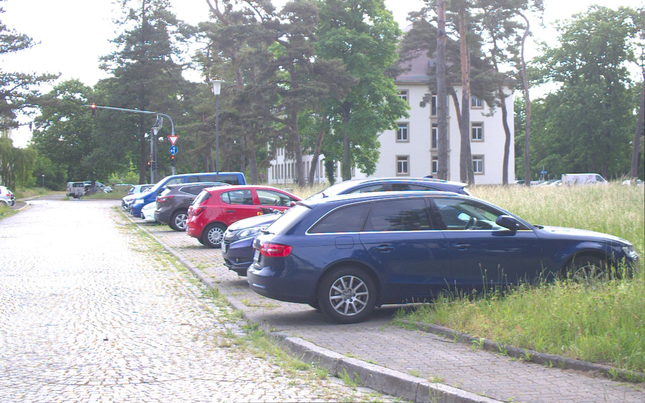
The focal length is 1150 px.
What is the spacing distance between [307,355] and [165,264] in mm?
12444

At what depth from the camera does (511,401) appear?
26.5 ft

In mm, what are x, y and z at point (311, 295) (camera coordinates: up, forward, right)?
(-1072, 12704, -96)

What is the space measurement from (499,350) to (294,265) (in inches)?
130

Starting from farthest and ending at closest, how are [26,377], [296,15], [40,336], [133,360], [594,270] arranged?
[296,15]
[594,270]
[40,336]
[133,360]
[26,377]

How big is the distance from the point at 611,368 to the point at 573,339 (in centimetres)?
100

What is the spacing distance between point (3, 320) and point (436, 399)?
7.00 metres

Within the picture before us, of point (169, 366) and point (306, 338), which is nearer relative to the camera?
point (169, 366)

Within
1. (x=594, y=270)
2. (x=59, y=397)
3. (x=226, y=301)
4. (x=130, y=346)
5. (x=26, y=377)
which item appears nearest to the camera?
(x=59, y=397)

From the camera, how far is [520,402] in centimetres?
809

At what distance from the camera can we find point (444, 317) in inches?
459

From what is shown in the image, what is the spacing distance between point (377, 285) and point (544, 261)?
1.94m

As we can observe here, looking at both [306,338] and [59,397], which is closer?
[59,397]

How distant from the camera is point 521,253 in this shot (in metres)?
12.9

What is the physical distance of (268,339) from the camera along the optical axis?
1224 centimetres

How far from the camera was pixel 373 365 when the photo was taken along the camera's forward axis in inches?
382

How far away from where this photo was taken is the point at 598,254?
13076 millimetres

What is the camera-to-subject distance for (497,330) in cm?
1056

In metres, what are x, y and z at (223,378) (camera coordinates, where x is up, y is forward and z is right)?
(-1.49, 9.47, -0.80)

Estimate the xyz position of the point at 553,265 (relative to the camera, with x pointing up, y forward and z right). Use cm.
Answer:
(-76, 1303, 263)

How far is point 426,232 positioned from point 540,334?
3.19 m

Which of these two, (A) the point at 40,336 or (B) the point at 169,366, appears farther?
(A) the point at 40,336

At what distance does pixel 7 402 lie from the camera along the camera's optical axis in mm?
8365
